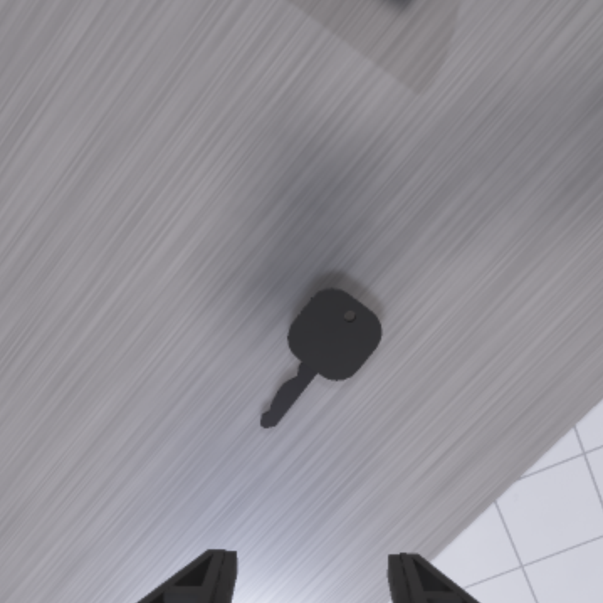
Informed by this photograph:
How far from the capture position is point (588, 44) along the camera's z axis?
0.198 metres

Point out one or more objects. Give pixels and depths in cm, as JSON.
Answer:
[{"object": "key", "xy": [326, 345], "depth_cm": 21.3}]

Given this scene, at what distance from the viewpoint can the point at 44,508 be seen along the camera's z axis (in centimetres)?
22.8

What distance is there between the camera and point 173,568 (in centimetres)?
23.3

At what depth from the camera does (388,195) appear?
20.7cm

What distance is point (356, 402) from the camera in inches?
8.67

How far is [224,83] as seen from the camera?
0.656ft

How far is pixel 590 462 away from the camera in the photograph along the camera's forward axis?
228 millimetres
